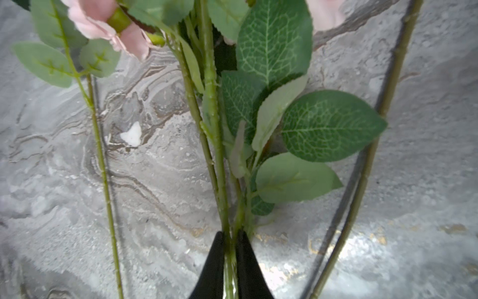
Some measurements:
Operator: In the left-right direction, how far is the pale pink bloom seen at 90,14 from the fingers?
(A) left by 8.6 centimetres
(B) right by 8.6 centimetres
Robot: A
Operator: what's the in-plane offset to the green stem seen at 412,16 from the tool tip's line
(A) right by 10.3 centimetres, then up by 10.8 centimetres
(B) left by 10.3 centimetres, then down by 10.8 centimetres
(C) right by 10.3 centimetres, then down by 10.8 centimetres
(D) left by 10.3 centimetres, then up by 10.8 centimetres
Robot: A
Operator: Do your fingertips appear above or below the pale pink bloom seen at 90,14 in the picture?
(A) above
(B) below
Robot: B
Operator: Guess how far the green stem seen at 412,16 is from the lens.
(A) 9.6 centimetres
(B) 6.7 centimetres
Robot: A
